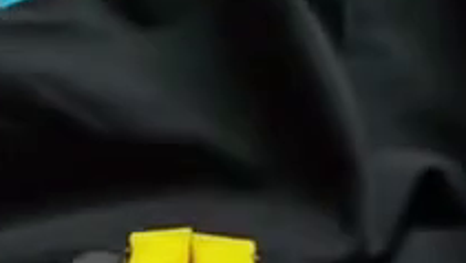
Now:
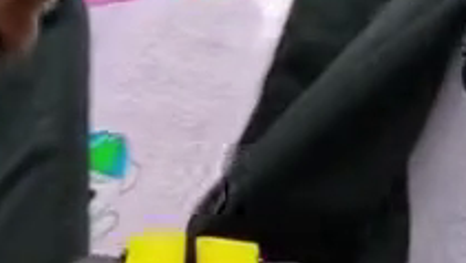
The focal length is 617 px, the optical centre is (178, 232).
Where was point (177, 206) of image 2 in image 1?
out of view
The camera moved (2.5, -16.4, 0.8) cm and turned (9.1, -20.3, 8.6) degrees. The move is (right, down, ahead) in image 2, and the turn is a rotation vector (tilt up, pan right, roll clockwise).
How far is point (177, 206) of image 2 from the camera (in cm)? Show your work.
In image 1: out of view, so can't triangulate
Estimated depth ~ 42.3 cm
